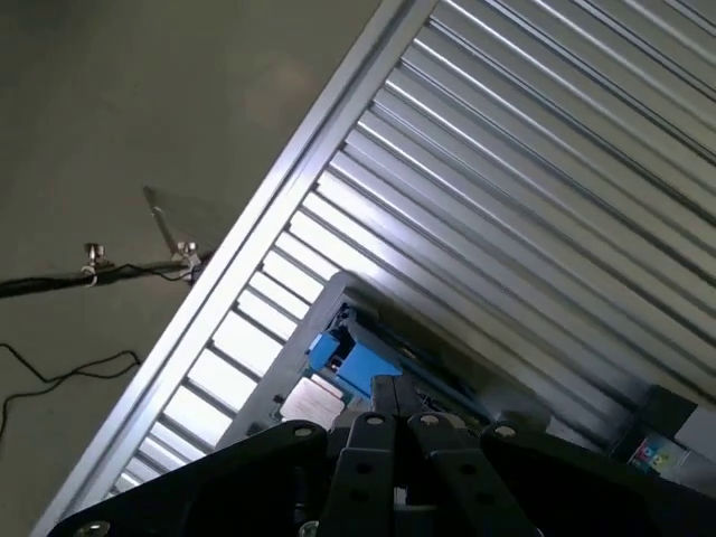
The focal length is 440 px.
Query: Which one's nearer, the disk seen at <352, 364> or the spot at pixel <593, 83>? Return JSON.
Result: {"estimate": "disk seen at <352, 364>"}
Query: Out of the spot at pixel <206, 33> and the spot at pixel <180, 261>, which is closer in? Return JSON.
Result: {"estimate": "spot at pixel <180, 261>"}
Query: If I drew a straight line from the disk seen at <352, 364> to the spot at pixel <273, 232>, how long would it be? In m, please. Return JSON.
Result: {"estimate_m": 0.19}
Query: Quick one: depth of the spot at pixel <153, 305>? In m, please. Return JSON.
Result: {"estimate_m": 1.26}
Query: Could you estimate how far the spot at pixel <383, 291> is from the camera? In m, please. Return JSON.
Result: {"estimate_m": 0.36}
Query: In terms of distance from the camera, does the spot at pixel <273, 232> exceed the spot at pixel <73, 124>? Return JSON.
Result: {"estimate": false}
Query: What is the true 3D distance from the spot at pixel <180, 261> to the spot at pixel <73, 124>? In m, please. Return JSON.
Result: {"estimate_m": 0.75}
